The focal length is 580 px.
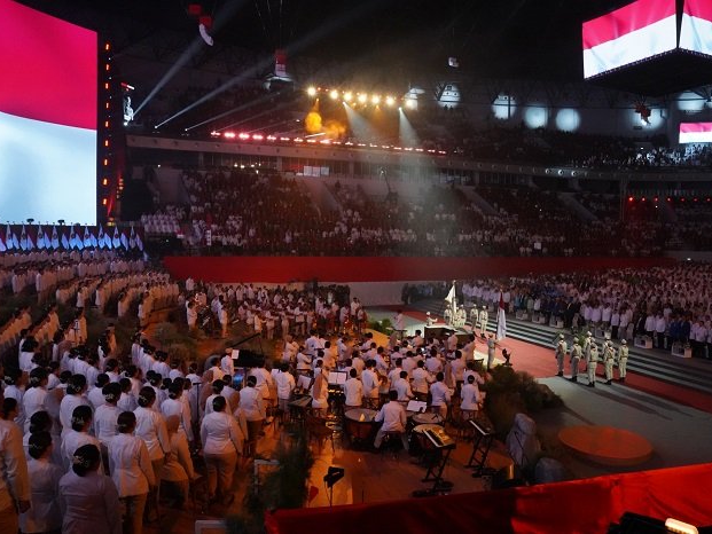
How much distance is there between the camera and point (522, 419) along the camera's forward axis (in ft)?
32.0

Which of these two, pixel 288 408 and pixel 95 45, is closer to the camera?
pixel 288 408

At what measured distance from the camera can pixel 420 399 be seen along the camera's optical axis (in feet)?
39.5

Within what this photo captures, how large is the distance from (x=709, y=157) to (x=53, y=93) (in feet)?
161

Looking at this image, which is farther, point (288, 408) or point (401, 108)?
point (401, 108)

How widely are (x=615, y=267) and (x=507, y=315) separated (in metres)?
14.2

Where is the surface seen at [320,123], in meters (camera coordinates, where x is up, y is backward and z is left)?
(9.73, -38.97, 2.39)

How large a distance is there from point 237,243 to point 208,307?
26.0 ft

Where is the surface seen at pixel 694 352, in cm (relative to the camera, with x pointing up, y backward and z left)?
(-271, -1801, -1073)

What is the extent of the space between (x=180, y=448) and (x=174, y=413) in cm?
55

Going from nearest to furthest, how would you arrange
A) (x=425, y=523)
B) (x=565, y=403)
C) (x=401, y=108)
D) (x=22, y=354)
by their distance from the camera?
1. (x=425, y=523)
2. (x=22, y=354)
3. (x=565, y=403)
4. (x=401, y=108)

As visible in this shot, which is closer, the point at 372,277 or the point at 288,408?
the point at 288,408

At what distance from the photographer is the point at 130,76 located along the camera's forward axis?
36.6 m

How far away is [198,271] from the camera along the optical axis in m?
26.0

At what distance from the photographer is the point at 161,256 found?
25.5 m

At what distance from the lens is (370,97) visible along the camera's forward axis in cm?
3714

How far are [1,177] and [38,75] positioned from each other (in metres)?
3.92

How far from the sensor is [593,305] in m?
21.7

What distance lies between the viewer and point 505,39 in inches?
1428

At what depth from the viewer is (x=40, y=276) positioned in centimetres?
1755

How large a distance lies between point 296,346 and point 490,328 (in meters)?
12.4

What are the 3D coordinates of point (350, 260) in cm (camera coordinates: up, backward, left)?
(32, -2958, 29)

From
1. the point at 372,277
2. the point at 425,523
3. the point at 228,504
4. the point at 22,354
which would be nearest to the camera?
the point at 425,523
